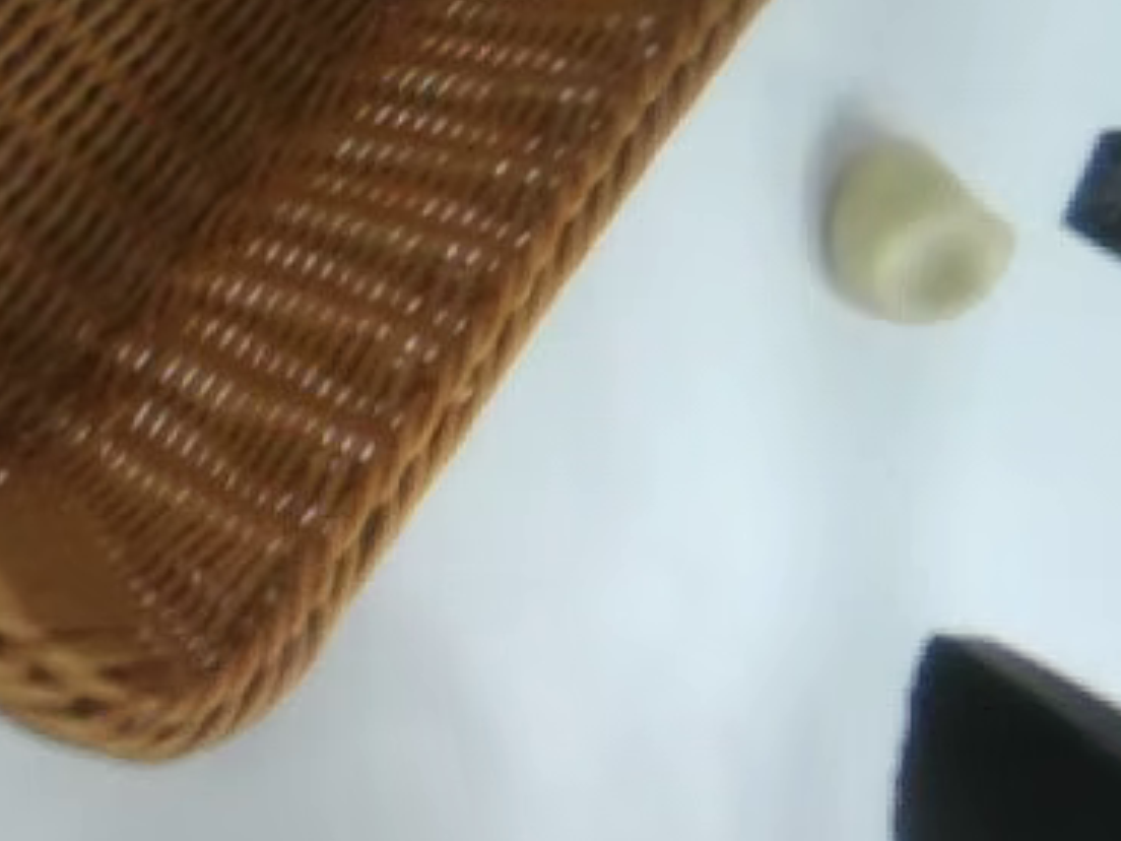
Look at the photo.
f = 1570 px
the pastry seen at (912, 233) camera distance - 49 centimetres
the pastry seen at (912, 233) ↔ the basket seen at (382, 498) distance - 28 centimetres
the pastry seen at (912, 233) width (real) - 6 centimetres
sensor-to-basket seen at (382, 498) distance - 28 centimetres
